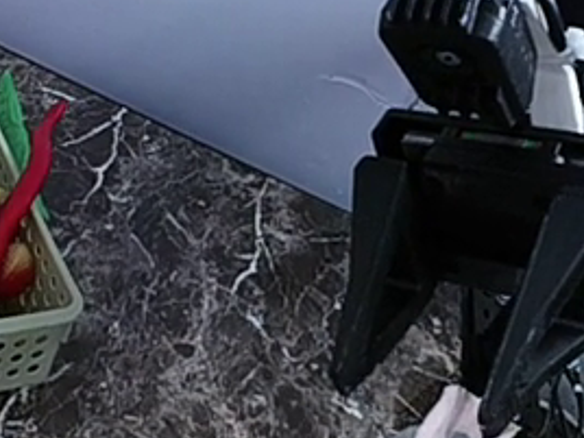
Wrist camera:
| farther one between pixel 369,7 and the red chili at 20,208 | pixel 369,7 |
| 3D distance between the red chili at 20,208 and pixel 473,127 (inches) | 12.4 |
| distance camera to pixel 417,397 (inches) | 24.5 |
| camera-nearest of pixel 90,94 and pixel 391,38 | pixel 391,38 |
